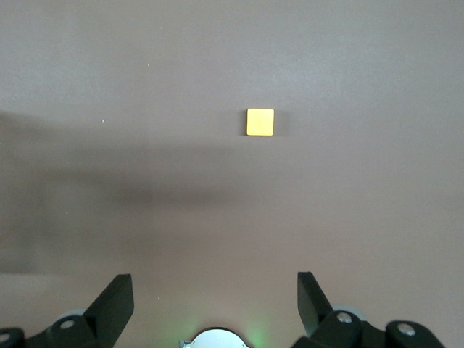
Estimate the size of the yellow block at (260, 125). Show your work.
True span ≈ 5.0 cm
Edge pixels: (260, 109), (260, 135)
Apparent span = 135 - 109 = 26 px
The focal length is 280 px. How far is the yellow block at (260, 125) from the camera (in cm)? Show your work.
Distance = focal length × true span / apparent span = 280 × 5.0 / 26 = 53.8 cm
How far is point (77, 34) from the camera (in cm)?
55.9
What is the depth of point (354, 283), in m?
0.653
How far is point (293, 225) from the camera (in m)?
0.628
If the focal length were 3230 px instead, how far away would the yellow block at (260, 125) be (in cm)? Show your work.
Distance = focal length × true span / apparent span = 3230 × 5.0 / 26 = 621.2 cm
